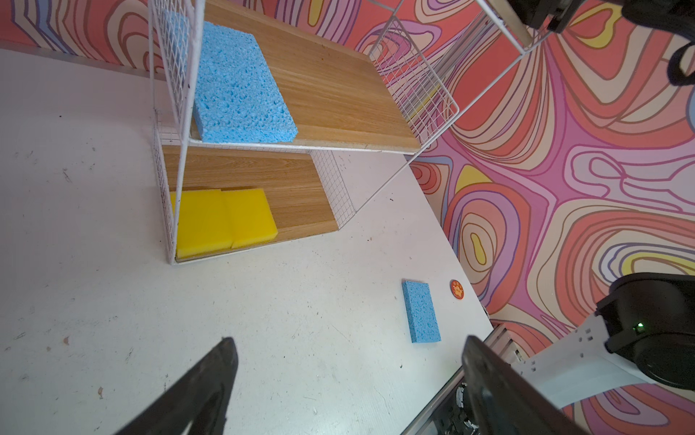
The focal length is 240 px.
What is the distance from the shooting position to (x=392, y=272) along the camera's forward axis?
22.64 inches

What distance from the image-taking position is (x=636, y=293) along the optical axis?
10.79 inches

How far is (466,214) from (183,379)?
830 mm

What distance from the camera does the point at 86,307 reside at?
28.1 cm

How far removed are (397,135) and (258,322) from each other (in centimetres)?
33.2

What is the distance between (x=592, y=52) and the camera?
1.769 ft

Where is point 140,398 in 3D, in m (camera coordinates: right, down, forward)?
(-0.235, 0.193, 0.272)

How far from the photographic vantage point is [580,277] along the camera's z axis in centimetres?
58.5

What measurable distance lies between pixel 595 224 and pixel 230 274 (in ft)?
2.54

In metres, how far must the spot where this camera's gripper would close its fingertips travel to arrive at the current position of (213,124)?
0.17

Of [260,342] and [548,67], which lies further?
[548,67]

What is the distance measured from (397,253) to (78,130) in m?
0.62

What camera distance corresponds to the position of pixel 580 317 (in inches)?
23.35

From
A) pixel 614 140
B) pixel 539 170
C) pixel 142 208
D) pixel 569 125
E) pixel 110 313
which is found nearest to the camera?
pixel 110 313

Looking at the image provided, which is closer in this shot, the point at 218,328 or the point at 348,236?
the point at 218,328

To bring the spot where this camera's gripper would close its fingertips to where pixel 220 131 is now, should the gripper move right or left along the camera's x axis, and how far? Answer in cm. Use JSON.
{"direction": "left", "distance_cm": 9.3}

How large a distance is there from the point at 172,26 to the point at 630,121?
0.79 m

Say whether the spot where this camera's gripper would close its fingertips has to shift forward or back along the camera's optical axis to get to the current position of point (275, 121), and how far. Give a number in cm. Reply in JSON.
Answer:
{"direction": "forward", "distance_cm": 11.4}

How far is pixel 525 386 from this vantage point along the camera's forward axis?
0.224ft

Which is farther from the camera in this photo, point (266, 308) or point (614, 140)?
point (614, 140)

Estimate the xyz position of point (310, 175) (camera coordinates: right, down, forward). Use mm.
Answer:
(-89, -81, 554)

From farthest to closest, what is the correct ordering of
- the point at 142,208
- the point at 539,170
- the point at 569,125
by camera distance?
1. the point at 539,170
2. the point at 569,125
3. the point at 142,208

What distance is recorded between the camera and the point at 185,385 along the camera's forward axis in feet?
0.23

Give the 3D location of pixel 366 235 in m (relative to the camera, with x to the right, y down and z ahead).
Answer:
(0.040, 0.048, 0.583)

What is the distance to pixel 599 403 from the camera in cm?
60.0

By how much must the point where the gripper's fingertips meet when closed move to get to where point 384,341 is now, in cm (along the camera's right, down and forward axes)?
(6.8, 18.3, 38.4)

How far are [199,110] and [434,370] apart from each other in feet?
1.90
